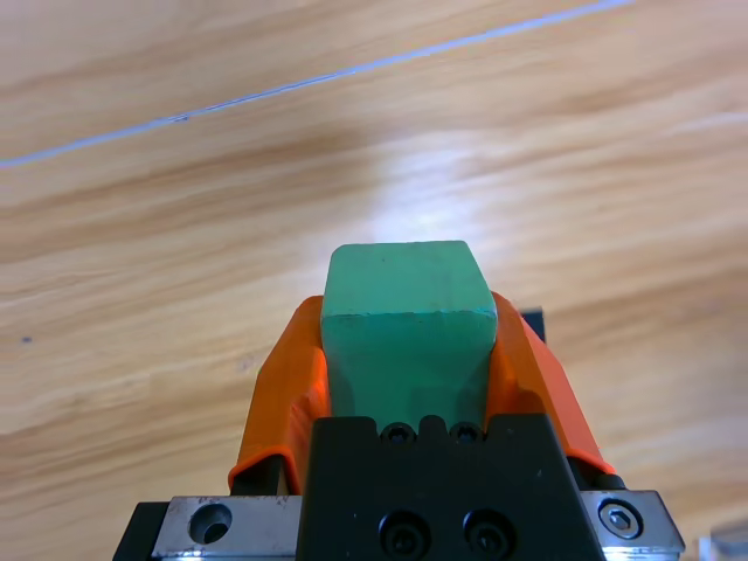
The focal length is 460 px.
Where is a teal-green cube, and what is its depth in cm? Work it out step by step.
Pixel: (409, 309)
Edges: (323, 338), (496, 332)
Apparent size = √((496 - 323)² + (338 - 332)²) = 173 px
Real size ≈ 4.2 cm
Distance = focal length × real size / apparent size = 460 × 4.2 / 173 = 11.2 cm
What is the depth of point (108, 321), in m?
0.254
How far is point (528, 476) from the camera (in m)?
0.070
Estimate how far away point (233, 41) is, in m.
0.210
